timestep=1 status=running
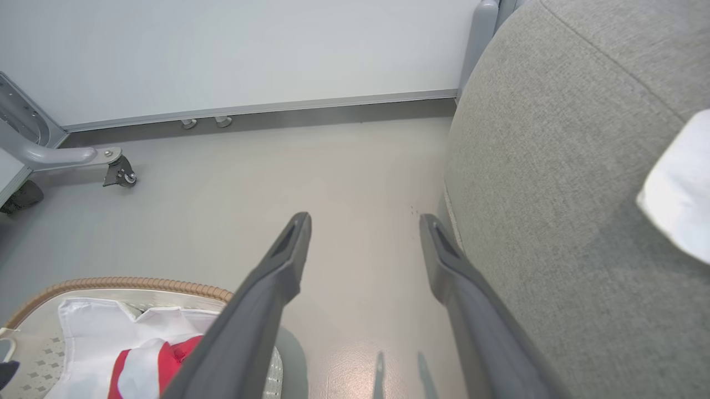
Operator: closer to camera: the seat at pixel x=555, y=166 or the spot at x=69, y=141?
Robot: The seat at pixel x=555, y=166 is closest.
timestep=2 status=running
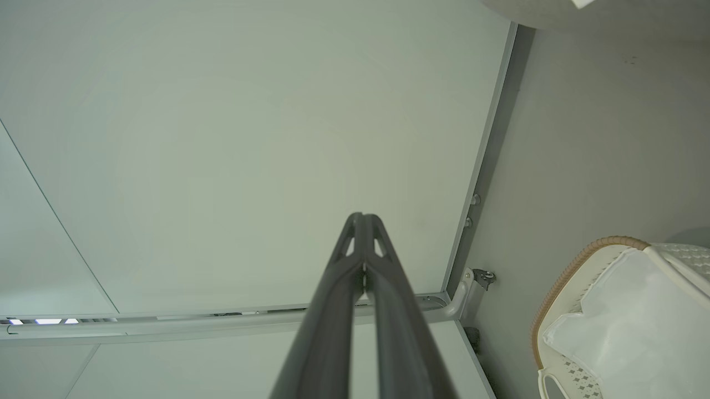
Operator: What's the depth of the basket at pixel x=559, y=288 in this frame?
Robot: I'd estimate 40.8 cm.
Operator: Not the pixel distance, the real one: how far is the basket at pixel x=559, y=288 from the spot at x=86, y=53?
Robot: 97.9 cm
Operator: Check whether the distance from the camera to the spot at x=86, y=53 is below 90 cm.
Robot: Yes
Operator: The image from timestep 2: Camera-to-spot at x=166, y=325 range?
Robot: It's about 85.0 cm away.
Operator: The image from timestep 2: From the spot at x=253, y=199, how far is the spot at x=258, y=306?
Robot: roughly 44.0 cm
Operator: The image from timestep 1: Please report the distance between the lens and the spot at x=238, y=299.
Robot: 7.1 cm or so.
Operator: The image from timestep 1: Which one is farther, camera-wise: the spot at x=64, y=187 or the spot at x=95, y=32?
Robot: The spot at x=64, y=187 is more distant.
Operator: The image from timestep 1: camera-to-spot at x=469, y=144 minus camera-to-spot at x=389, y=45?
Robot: Something like -22.5 cm.
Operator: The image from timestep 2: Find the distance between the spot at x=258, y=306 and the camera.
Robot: About 95.8 cm.
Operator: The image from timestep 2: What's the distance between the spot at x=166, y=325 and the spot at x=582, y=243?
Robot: It's about 113.8 cm.
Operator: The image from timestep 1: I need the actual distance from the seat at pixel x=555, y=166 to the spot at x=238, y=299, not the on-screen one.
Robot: Somewhere around 17.6 cm.
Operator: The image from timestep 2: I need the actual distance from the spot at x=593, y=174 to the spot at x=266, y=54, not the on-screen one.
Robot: About 69.3 cm.
